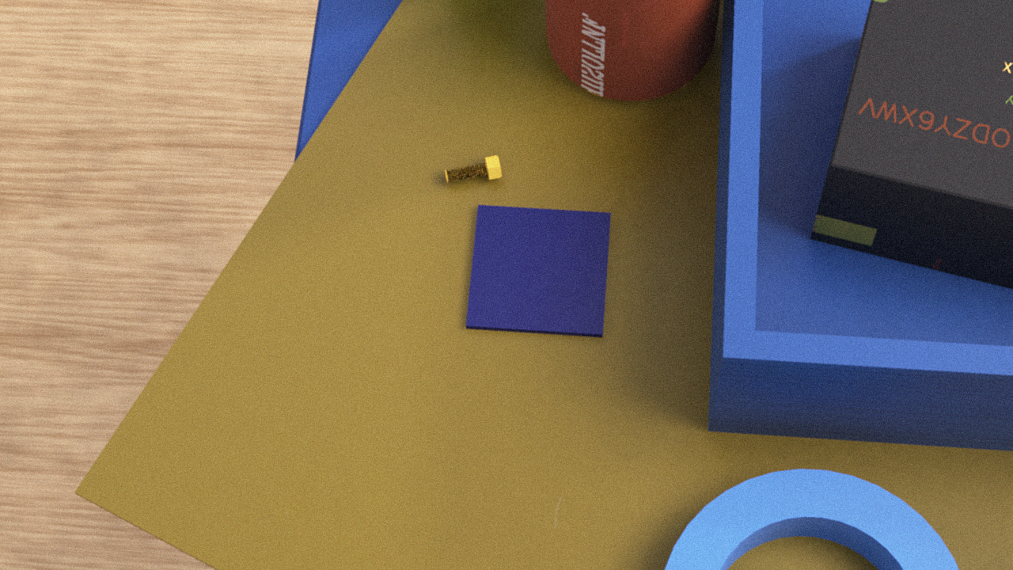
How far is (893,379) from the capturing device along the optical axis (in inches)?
25.68

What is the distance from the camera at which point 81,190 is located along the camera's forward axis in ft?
4.820

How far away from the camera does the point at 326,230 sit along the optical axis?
0.757 meters

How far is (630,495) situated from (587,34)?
0.617 ft

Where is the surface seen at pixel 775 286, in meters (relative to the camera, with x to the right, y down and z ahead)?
(0.110, 0.000, 0.737)

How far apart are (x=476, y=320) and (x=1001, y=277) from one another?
21.2 cm

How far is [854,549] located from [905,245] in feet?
0.411

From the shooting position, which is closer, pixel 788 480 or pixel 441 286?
pixel 788 480

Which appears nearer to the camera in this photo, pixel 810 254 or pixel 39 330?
pixel 810 254

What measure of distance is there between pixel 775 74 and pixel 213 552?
312 millimetres

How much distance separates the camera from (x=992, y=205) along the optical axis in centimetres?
68.0

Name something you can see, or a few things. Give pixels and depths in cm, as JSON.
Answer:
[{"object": "tile", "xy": [539, 271], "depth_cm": 74.3}]

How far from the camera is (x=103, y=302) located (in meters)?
1.425

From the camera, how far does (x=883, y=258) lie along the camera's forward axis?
741mm

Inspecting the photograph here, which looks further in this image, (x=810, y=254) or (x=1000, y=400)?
(x=810, y=254)

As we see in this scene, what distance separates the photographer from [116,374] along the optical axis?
4.588 ft

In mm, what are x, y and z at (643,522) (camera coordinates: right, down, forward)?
(53, 92, 699)

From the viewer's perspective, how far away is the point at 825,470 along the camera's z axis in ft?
2.233
